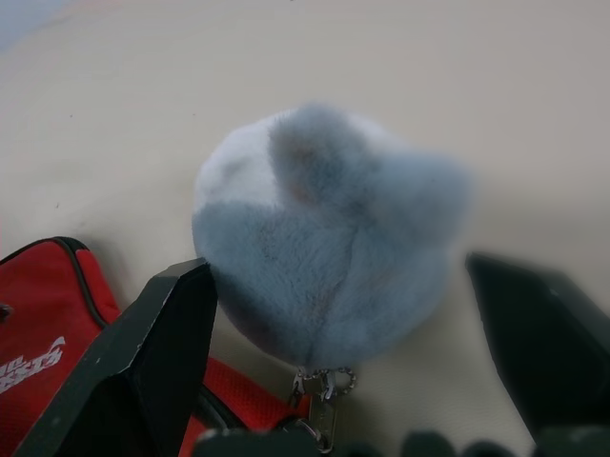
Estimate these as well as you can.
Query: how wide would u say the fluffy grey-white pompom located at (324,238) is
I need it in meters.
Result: 0.070 m
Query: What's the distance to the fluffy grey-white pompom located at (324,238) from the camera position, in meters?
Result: 0.078 m
